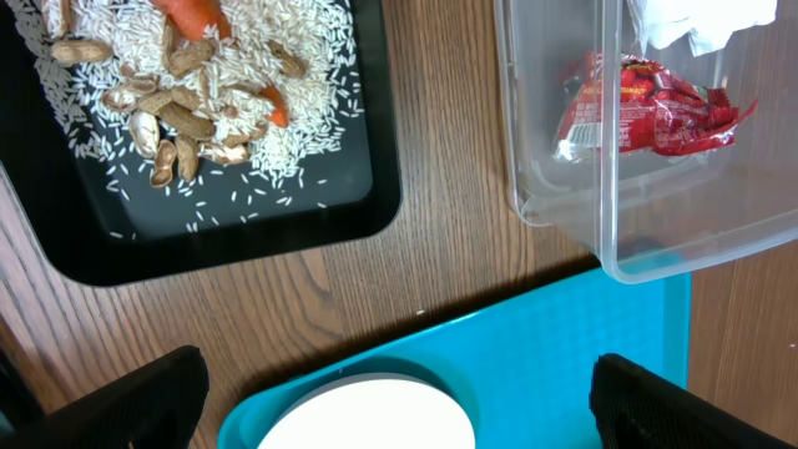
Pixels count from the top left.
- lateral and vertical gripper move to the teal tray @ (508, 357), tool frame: 4 in right; 7 in down
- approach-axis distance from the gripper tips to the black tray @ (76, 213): 5 in
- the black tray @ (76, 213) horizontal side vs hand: left
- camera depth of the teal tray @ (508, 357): 14 in
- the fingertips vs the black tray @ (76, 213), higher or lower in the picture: lower
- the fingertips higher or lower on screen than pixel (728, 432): higher
